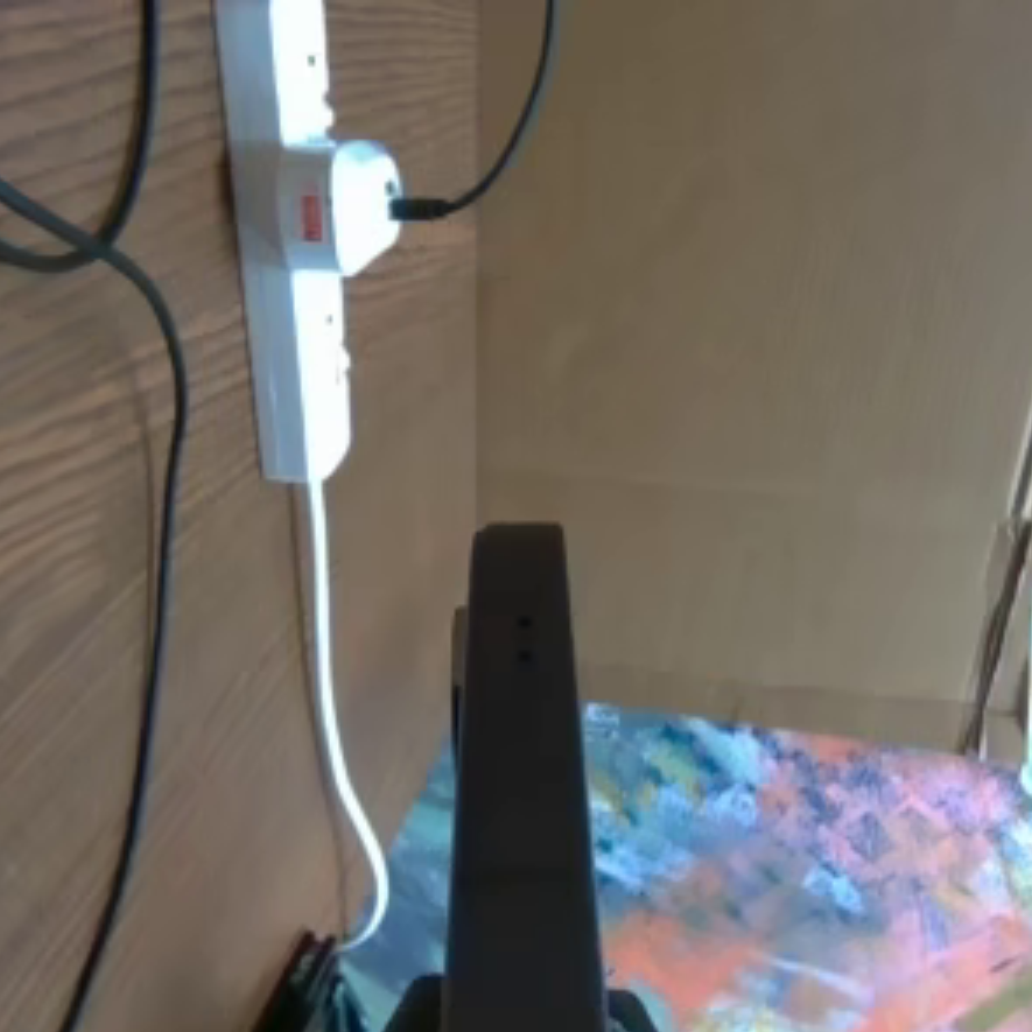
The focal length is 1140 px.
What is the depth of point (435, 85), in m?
0.710
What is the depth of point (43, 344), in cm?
36.0
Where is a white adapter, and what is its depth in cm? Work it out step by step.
Position in the image: (316, 187)
Edge pixels: (238, 244), (398, 228)
Size in the image = √((398 − 238)² + (244 − 228)²) = 161 px
Actual size ≈ 6.7 cm
Depth = focal length × actual size ÷ size in the image = 1140 × 6.7 ÷ 161 = 47.4 cm
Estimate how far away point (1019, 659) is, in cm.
91.2
